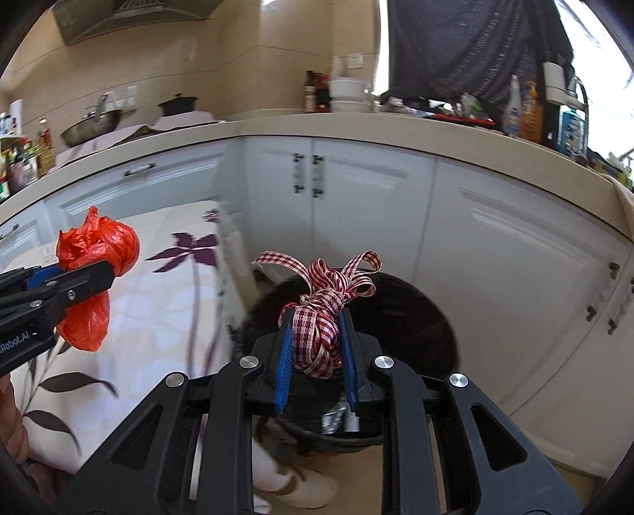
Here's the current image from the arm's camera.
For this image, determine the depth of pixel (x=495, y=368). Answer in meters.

roughly 0.408 meters

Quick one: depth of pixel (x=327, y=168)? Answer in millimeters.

roughly 605 millimeters

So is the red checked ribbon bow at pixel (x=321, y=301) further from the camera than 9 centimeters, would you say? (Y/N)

Y

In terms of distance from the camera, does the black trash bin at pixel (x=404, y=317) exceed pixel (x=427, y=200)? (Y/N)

N

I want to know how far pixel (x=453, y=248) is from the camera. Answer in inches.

roughly 16.9 inches

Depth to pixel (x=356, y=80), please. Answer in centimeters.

roughly 84.8 centimeters

